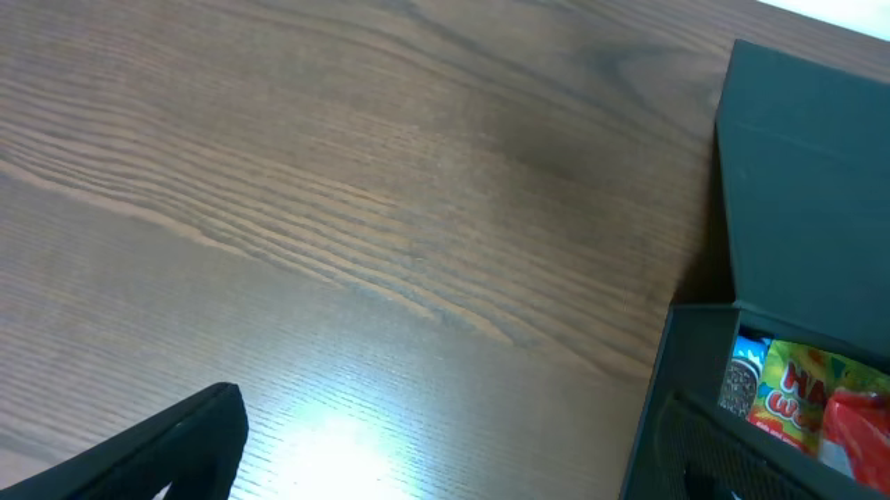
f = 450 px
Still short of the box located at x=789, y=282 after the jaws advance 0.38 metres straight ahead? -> no
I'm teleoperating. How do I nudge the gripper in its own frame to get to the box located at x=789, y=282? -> 230 millimetres right, then 80 millimetres down, then 191 millimetres forward
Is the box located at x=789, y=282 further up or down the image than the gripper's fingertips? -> up
